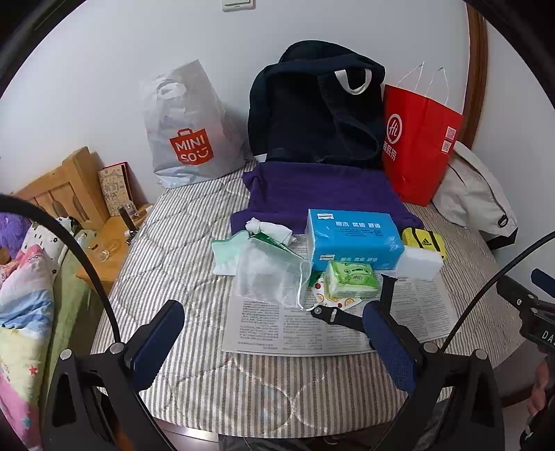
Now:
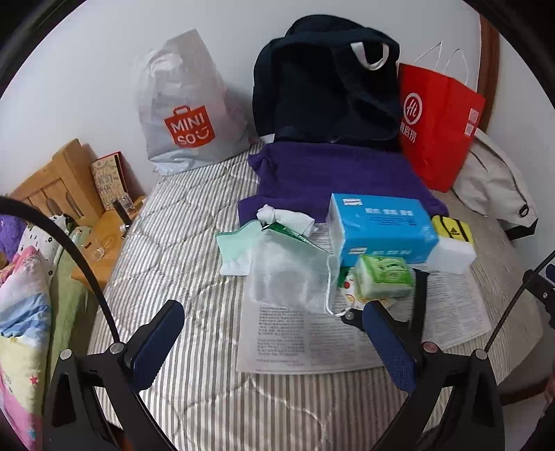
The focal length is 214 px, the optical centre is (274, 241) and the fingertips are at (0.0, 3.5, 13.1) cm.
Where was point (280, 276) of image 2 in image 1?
[261, 277]
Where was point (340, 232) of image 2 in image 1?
[312, 241]
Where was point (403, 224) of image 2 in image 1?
[369, 235]
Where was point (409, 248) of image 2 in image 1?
[375, 256]
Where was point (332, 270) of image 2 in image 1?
[304, 272]
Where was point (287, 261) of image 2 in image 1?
[268, 265]
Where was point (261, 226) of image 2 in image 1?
[249, 235]
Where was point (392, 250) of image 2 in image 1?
[359, 257]
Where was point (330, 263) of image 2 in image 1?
[302, 267]
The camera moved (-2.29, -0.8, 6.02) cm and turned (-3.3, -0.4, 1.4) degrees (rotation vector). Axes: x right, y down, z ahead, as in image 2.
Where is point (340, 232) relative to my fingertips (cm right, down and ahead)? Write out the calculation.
In image 1: (312, 241)
Lens distortion: small
Corrected for the turn = (312, 241) rotated by (3.3, 0.4, -1.4) degrees = (313, 228)
Parallax in x = 313 - 340 = -27 px
Pixels from centre = 313 - 274 = 39 px
Depth = (focal length · move right - pixels from centre · move ahead) / parallax = (214 · (-2.29) - 39 · 6.02) / (-27) = (-490.06 - 234.78) / (-27) = -724.84 / (-27) = 26.8 cm
Right of the camera ≈ 8.7 cm
Down from the camera ≈ -1.1 cm
From the fingertips = (right, down, depth) - fingertips = (8.7, -1.1, 26.8) - (0.0, 3.5, 13.1) = (8.7, -4.6, 13.7) cm
Between the fingers? no
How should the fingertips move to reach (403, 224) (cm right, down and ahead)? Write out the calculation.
In image 1: (369, 235)
Lens distortion: too large to triangulate
Estimated depth ≈ 24.8 cm
Right of the camera ≈ 17.4 cm
Down from the camera ≈ -2.2 cm
From the fingertips = (right, down, depth) - fingertips = (17.4, -2.2, 24.8) - (0.0, 3.5, 13.1) = (17.4, -5.7, 11.7) cm
Between the fingers? no
